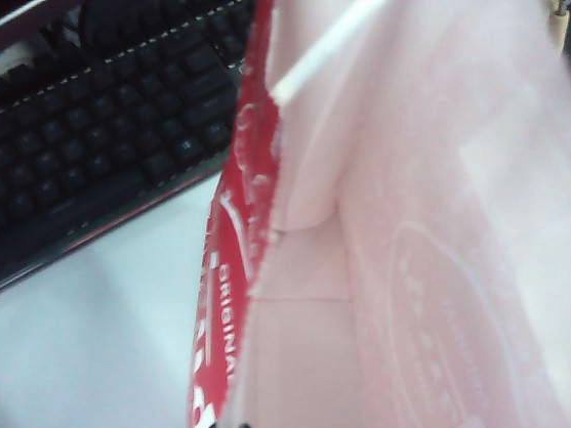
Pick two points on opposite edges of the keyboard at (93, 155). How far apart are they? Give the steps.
Real span ≈ 14.1 cm
Edge pixels: (40, 58), (128, 218)
Apparent span = √((128 − 40)² + (218 − 58)²) = 183 px
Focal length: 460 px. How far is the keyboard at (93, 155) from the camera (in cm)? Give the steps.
Distance = focal length × real span ÷ apparent span = 460 × 14.1 ÷ 183 = 35.4 cm
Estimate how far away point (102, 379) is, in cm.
32.4
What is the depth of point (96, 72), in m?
0.359
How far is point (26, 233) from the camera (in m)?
0.324
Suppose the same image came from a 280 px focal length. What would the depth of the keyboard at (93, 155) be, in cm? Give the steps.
Distance = focal length × real span ÷ apparent span = 280 × 14.1 ÷ 183 = 21.6 cm
